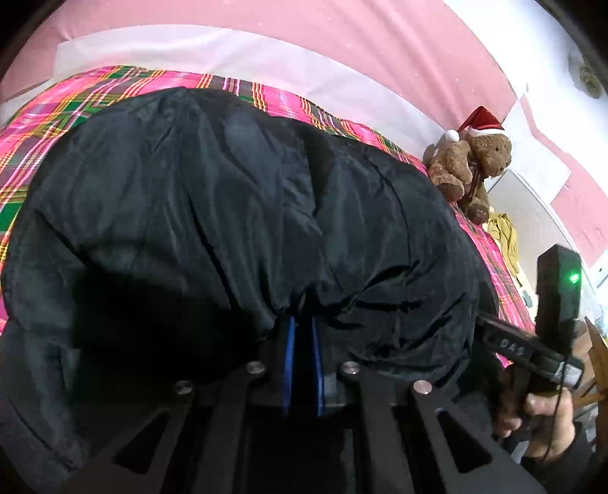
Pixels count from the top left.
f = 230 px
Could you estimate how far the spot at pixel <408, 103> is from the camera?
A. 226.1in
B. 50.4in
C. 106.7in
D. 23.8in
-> D. 23.8in
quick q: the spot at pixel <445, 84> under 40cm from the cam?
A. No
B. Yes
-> A. No
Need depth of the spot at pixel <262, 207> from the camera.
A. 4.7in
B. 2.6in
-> A. 4.7in
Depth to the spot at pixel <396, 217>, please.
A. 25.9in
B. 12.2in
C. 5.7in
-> C. 5.7in
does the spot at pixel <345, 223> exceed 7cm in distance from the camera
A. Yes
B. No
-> A. Yes
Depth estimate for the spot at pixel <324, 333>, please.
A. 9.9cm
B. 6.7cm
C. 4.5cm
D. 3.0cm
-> A. 9.9cm
